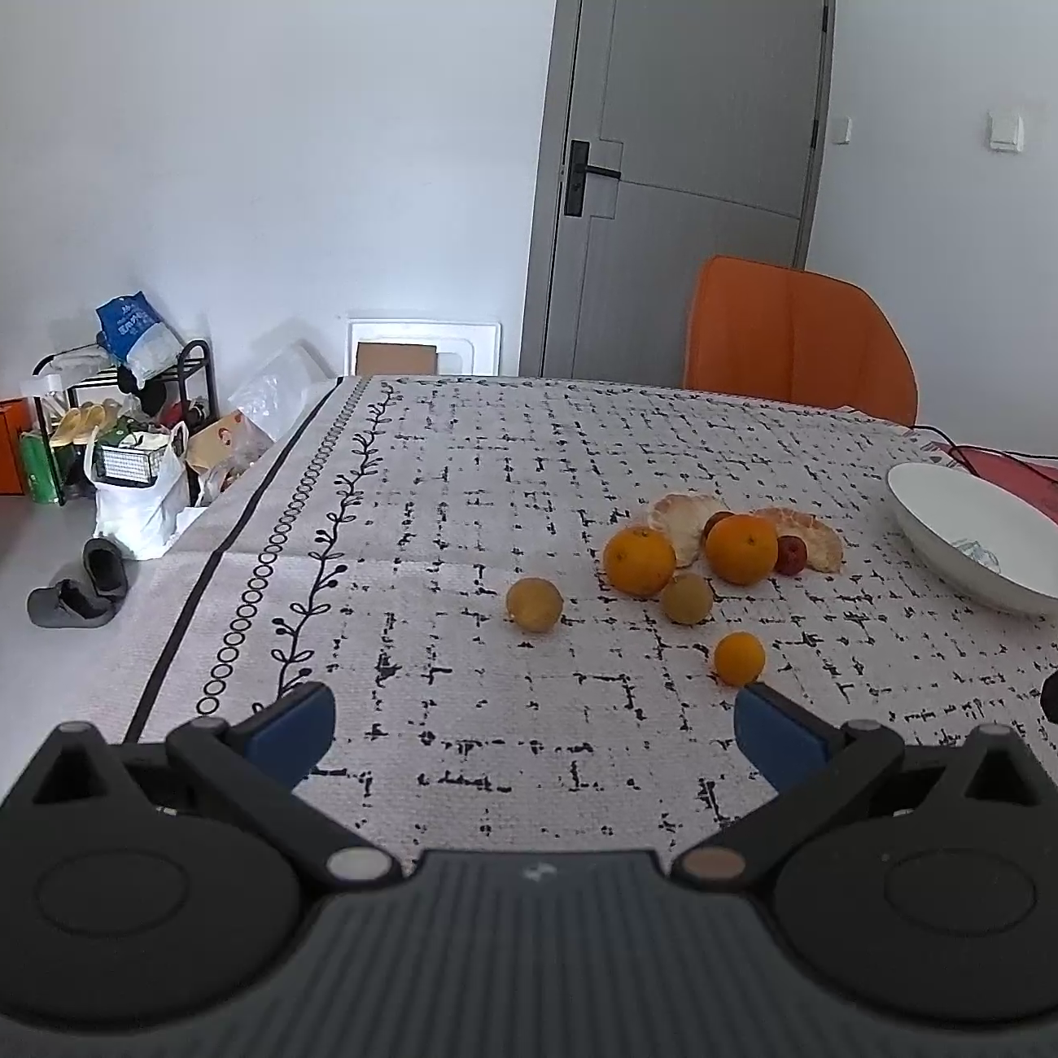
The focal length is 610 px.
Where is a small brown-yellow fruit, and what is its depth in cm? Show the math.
Position in the image: (532, 601)
Edge pixels: (514, 584), (554, 624)
Size in the image = √((554 - 514)² + (624 - 584)²) = 57 px
Actual size ≈ 2.7 cm
Depth = focal length · actual size / size in the image = 610 · 2.7 / 57 = 28.9 cm
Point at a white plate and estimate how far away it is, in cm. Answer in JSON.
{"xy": [989, 541], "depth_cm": 42.0}
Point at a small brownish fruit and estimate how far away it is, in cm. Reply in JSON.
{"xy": [789, 563], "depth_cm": 35.1}
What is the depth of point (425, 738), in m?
0.226
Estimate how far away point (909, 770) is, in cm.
7.8
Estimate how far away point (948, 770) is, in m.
0.070
